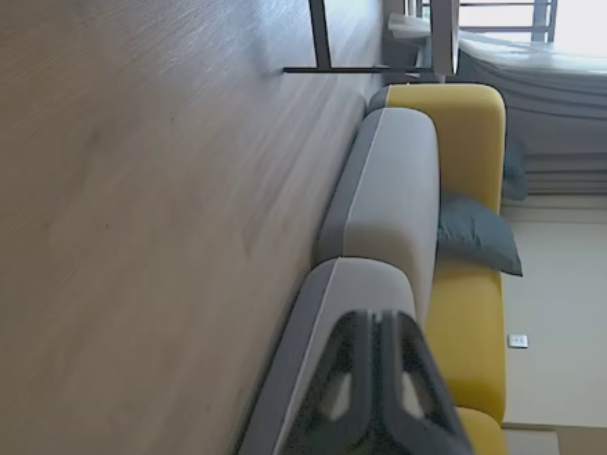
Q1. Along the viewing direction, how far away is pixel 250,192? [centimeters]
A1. About 158.5 centimeters

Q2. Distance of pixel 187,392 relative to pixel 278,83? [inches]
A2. About 34.4 inches

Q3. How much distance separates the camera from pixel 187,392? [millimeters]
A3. About 1258 millimeters

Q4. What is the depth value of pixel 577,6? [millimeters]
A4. About 3644 millimeters

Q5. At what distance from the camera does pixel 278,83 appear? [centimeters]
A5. About 179.5 centimeters

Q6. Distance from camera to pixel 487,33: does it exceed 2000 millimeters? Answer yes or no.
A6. Yes

